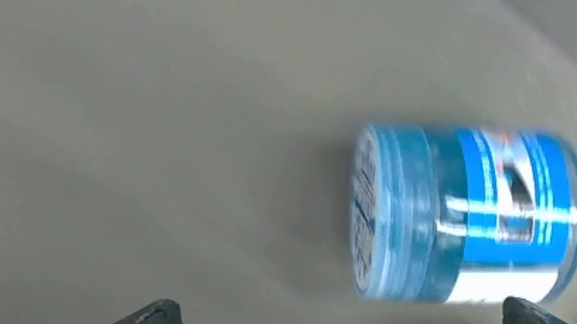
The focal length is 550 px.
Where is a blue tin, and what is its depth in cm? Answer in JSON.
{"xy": [467, 214], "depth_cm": 17.6}
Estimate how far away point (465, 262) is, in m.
0.180
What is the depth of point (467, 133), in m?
0.189
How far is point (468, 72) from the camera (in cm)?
23.1
